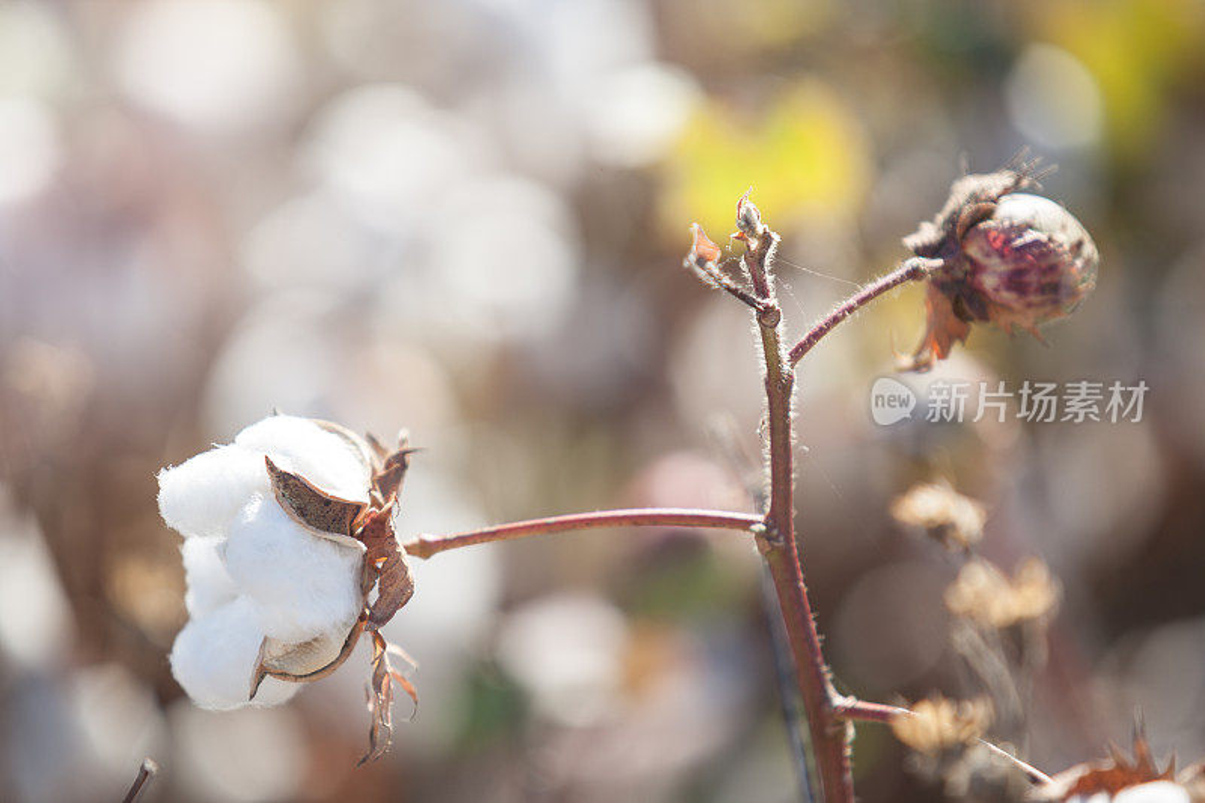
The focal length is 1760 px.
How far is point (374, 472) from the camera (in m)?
0.41
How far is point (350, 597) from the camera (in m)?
0.39
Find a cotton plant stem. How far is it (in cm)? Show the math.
Position in the image: (589, 523)
Opposite edges: (402, 544), (758, 517)
Size in the image = sqrt((758 - 402)^2 + (544 - 517)^2) = 357 px
Real size: about 7.8 cm
Depth = focal length * real size / size in the image = 1760 * 7.8 / 357 = 38.5 cm
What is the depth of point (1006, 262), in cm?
40.8
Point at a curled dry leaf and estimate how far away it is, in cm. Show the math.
Position in the image: (374, 573)
Opposite edges: (353, 434), (362, 763)
Size in the image = sqrt((362 - 353)^2 + (763 - 434)^2) = 329 px
Real size: about 7.4 cm
Depth = focal length * real size / size in the image = 1760 * 7.4 / 329 = 39.6 cm
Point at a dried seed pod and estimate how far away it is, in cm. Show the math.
Position in the image: (1000, 259)
Opposite edges: (912, 365), (1065, 210)
Size in the image = sqrt((1065 - 912)^2 + (365 - 210)^2) = 218 px
Real size: about 5.1 cm
Depth = focal length * real size / size in the image = 1760 * 5.1 / 218 = 41.2 cm
